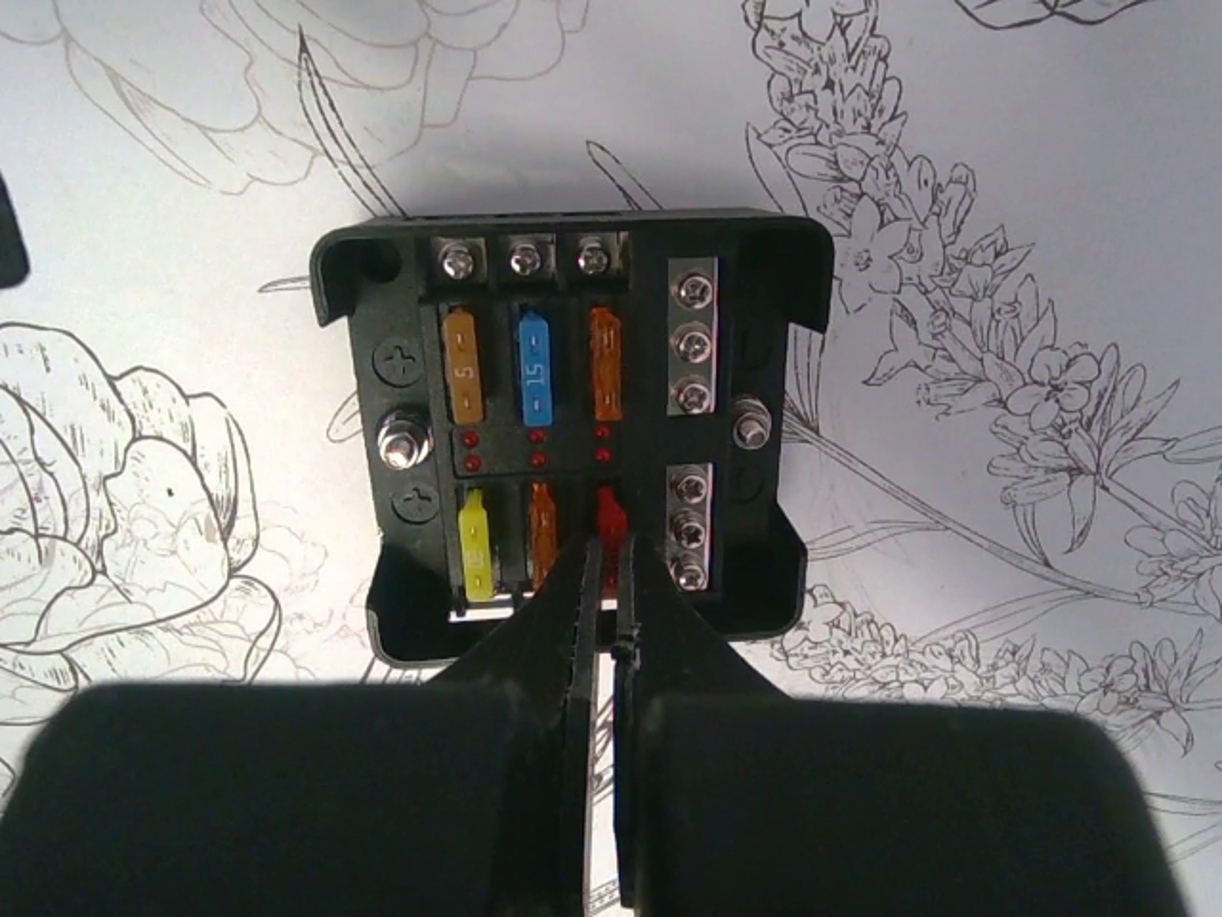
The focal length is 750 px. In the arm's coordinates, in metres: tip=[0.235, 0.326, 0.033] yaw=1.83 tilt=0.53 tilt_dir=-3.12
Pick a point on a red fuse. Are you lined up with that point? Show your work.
Red fuse: pixel (613, 520)
Going straight down, the gripper lands at: (575, 493)
Gap right in the picture ~ 0.005 m
Gap up in the picture ~ 0.007 m (measured in the arm's xy plane; from this camera angle, the point appears below the landing spot)
Picture right, in the arm's axes = (cos(yaw), sin(yaw)) = (cos(1.83), sin(1.83)) = (-0.256, 0.967)
Picture up, in the arm's axes = (-sin(yaw), cos(yaw)) = (-0.967, -0.256)
Move = gap right * picture right + gap up * picture up = 0.005 * (-0.256, 0.967) + 0.007 * (-0.967, -0.256) = (-0.008, 0.003) m
New position = tip + move = (0.235, 0.326) + (-0.008, 0.003) = (0.227, 0.329) m
Length of the move = sqrt((-0.008)**2 + 0.003**2) = 0.009 m
Lined up (within 0.02 m)? 0.009 < 0.02, so yes
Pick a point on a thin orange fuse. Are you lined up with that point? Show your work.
Thin orange fuse: pixel (604, 325)
Going straight down, the gripper lands at: (575, 493)
Gap right in the picture ~ 0.004 m
Gap up in the picture ~ 0.046 m
Picture right, in the arm's axes = (cos(yaw), sin(yaw)) = (cos(1.83), sin(1.83)) = (-0.256, 0.967)
Picture up, in the arm's axes = (-sin(yaw), cos(yaw)) = (-0.967, -0.256)
Move = gap right * picture right + gap up * picture up = 0.004 * (-0.256, 0.967) + 0.046 * (-0.967, -0.256) = (-0.046, -0.008) m
New position = tip + move = (0.235, 0.326) + (-0.046, -0.008) = (0.189, 0.318) m
Length of the move = sqrt((-0.046)**2 + (-0.008)**2) = 0.047 m
Lined up (within 0.02 m)? 0.047 >= 0.02, so no
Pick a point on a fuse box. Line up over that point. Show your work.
Fuse box: pixel (569, 373)
Going straight down, the gripper lands at: (575, 493)
Gap right in the picture ~ -0.002 m
Gap up in the picture ~ 0.036 m
Picture right, in the arm's axes = (cos(yaw), sin(yaw)) = (cos(1.83), sin(1.83)) = (-0.256, 0.967)
Picture up, in the arm's axes = (-sin(yaw), cos(yaw)) = (-0.967, -0.256)
Move = gap right * picture right + gap up * picture up = -0.002 * (-0.256, 0.967) + 0.036 * (-0.967, -0.256) = (-0.034, -0.011) m
New position = tip + move = (0.235, 0.326) + (-0.034, -0.011) = (0.201, 0.315) m
Length of the move = sqrt((-0.034)**2 + (-0.011)**2) = 0.036 m
Lined up before moving (within 0.02 m)? 0.036 >= 0.02, so no
